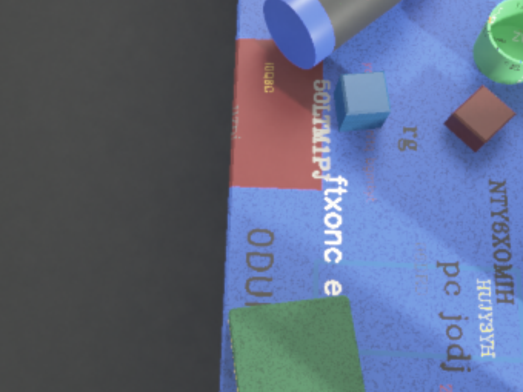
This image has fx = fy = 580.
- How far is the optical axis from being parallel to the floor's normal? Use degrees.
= 18
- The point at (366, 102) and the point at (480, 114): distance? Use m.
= 0.072
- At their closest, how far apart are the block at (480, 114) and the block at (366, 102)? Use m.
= 0.040
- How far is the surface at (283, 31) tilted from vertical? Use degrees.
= 0
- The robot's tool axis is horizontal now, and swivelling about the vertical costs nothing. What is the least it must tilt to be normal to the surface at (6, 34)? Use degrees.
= 90
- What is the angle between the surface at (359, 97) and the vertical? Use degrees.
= 90
